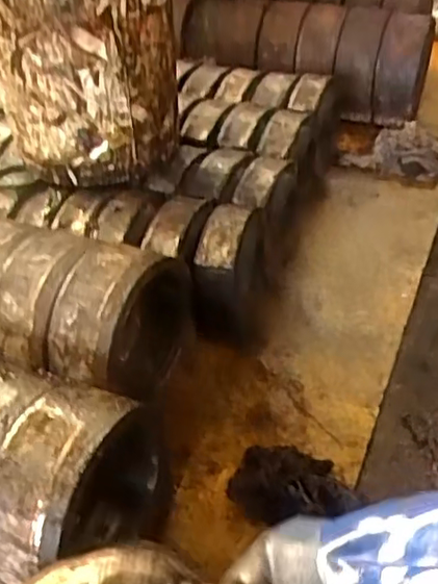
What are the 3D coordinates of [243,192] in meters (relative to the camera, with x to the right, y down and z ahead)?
(0.041, -0.158, 1.068)

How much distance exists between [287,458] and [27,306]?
1.230ft

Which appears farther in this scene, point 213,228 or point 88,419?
point 213,228

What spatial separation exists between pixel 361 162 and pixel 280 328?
0.569m

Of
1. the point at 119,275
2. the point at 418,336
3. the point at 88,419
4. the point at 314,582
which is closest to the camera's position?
the point at 314,582

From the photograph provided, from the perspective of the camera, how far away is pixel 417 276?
115.3 cm

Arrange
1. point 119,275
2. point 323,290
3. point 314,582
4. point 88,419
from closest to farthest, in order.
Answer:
1. point 314,582
2. point 88,419
3. point 119,275
4. point 323,290

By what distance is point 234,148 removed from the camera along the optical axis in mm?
1174

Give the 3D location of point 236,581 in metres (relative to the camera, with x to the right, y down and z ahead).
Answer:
(0.010, 0.173, 0.373)

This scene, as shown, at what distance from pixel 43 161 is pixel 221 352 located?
39.9cm

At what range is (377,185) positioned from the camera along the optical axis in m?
1.386

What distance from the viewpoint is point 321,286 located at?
113.4 cm

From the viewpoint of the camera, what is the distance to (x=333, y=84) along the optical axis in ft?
4.666

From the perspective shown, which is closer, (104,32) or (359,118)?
(104,32)

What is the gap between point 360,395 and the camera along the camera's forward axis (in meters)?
0.944

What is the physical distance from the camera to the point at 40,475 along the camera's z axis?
60.2 cm

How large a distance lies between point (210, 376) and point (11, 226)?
35.0cm

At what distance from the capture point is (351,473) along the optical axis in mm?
843

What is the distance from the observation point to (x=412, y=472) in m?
0.836

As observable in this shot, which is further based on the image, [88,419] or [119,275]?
[119,275]

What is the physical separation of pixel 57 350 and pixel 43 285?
0.081 m

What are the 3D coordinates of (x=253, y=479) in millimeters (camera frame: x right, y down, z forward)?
(43, 236, 800)

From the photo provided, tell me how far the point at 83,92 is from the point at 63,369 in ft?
1.308
